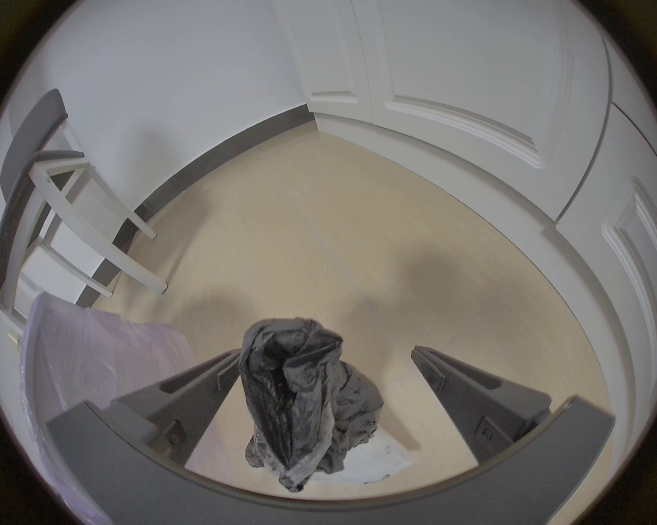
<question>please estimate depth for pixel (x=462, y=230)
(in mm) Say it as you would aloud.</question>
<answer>two hundred forty-six millimetres</answer>
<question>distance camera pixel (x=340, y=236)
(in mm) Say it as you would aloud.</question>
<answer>two hundred ninety-three millimetres</answer>
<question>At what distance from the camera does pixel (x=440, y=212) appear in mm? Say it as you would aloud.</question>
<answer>two hundred seventy-six millimetres</answer>
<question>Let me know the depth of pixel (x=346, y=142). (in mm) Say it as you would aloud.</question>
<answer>five hundred nine millimetres</answer>
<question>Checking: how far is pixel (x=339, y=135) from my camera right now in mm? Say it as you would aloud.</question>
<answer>five hundred thirty millimetres</answer>
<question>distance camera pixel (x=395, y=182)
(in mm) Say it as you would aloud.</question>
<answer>three hundred forty-four millimetres</answer>
